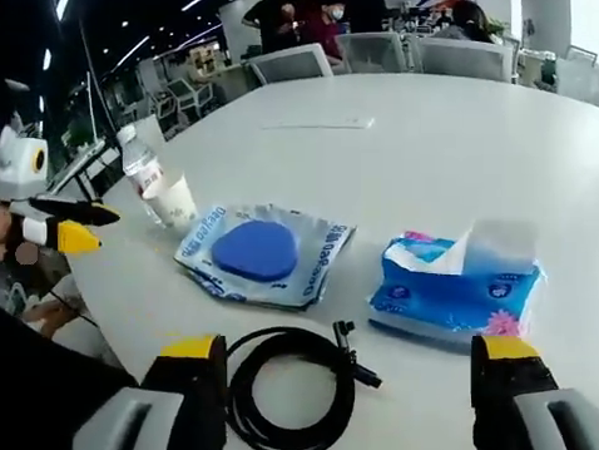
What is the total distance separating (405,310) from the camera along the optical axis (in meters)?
0.197

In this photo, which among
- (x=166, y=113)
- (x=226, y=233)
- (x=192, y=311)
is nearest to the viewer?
(x=192, y=311)

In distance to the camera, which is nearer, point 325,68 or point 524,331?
point 524,331

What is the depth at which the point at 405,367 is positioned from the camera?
184 millimetres

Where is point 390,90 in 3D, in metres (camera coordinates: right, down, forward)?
(0.289, -0.450, 0.767)

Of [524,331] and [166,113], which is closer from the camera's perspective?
[524,331]

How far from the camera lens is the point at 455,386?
15.7 centimetres

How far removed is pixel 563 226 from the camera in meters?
0.220

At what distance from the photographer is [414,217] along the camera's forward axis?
1.006 feet

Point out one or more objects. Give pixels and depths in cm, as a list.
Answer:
- white round worktop [484, 153]: 37.9 cm
- bottle [144, 172]: 36.7 cm
- cup [178, 201]: 35.9 cm

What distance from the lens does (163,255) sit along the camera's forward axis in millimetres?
380

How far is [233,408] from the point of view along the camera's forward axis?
18.9 centimetres

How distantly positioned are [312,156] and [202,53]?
5.208 meters

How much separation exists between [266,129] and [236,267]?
0.484m

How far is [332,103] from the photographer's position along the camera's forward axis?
0.743 m

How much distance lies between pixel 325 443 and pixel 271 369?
0.273 ft

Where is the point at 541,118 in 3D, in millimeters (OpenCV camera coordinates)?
(655, -301, 459)

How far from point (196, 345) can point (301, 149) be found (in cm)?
47.8
